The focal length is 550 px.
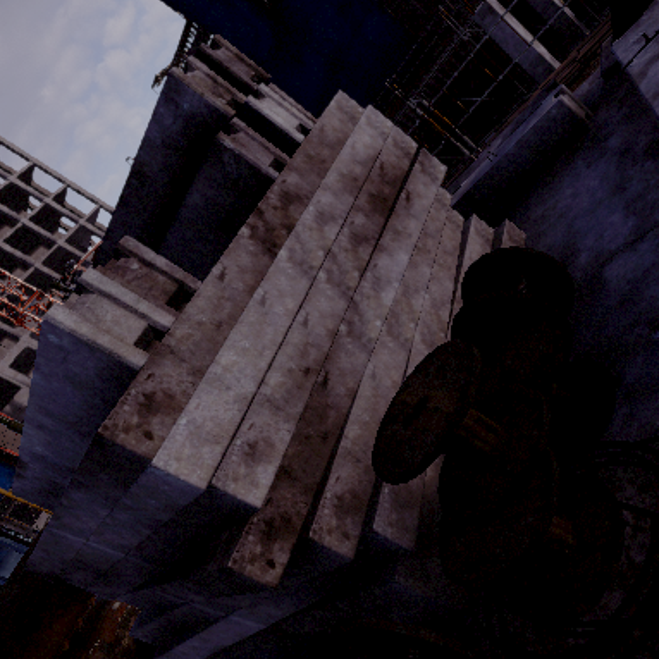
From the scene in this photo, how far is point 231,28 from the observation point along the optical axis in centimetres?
3294

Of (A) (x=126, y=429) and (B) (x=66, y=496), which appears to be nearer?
(A) (x=126, y=429)

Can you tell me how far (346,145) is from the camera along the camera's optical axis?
16.1 feet

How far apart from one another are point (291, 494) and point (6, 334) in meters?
69.0

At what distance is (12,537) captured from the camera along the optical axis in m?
20.4

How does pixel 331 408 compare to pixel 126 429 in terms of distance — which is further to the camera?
pixel 331 408

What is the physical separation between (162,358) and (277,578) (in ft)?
4.50

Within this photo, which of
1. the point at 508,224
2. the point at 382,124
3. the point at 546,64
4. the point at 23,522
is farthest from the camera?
the point at 23,522

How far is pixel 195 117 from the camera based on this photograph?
451 cm

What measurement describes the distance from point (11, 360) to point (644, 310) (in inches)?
2530

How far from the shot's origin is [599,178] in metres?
5.05

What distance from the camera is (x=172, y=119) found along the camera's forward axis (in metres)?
4.57

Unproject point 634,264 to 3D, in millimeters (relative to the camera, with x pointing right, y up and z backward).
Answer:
(2225, 473, -3778)

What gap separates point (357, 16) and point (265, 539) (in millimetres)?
32407

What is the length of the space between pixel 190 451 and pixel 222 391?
1.33ft

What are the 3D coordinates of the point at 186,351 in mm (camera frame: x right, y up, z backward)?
(-794, -143, -3303)

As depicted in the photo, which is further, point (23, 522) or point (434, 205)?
point (23, 522)

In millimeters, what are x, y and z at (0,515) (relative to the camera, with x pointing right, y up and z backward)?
(-27393, -16012, -50202)

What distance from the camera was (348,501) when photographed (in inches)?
127

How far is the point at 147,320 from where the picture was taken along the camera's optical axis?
10.6ft

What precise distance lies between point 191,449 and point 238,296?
1084 mm

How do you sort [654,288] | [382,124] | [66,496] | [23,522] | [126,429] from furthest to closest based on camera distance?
[23,522], [382,124], [66,496], [654,288], [126,429]

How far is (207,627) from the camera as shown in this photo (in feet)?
15.5
